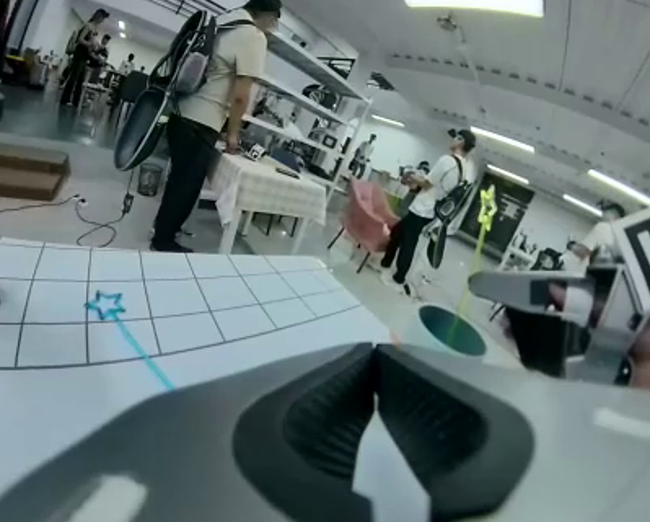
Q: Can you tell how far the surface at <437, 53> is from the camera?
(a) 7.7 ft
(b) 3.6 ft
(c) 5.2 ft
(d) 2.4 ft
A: a
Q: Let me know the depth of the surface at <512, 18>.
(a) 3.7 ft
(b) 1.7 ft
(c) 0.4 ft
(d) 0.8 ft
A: a
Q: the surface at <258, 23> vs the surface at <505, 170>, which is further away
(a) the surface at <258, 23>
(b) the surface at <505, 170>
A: b
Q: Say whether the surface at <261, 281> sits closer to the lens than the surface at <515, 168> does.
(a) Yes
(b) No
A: a
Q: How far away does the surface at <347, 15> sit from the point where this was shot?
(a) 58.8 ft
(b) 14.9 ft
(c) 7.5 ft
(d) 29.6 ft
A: c
